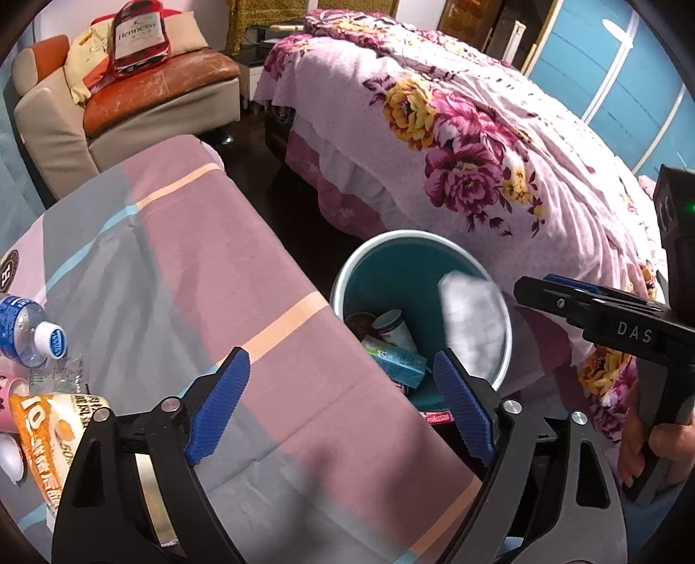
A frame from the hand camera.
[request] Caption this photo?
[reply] A gripper reaches over a striped tablecloth beside a bin in a bedroom.
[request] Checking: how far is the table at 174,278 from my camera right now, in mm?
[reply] 193
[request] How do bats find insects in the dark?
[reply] Many bats use echolocation, making calls and listening for the echoes.
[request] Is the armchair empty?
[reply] No, there are things piled on it.
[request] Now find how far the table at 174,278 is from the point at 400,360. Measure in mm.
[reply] 355
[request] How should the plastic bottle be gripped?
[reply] Gently, around its body.
